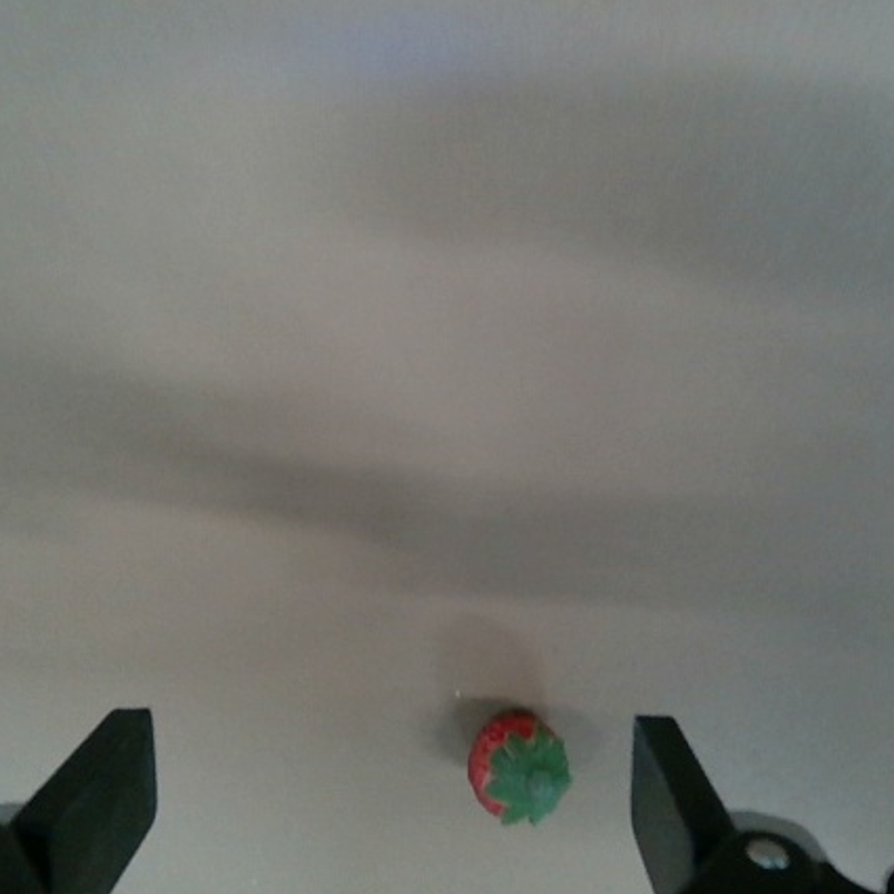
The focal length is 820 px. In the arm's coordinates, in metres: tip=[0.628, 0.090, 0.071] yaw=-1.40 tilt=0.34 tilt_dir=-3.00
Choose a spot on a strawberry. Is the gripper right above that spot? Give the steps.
Strawberry: at (517, 760)
Going straight down, the gripper lands at: (415, 527)
Offset right in the picture ≈ 0.030 m
Offset up in the picture ≈ -0.074 m
Picture right, in the arm's axes = (cos(yaw), sin(yaw)) = (cos(-1.40), sin(-1.40)) = (0.170, -0.985)
Picture up, in the arm's axes = (-sin(yaw), cos(yaw)) = (0.985, 0.170)
Move = offset right × picture right + offset up × picture up = 0.030 × (0.170, -0.985) + (-0.074) × (0.985, 0.170) = (-0.068, -0.042) m
Goal = tip + move = (0.628, 0.090) + (-0.068, -0.042) = (0.560, 0.048) m
Length of the move = √((-0.068)² + (-0.042)²) = 0.080 m
Lined up (within 0.02 m)? 0.080 ≥ 0.02, so no
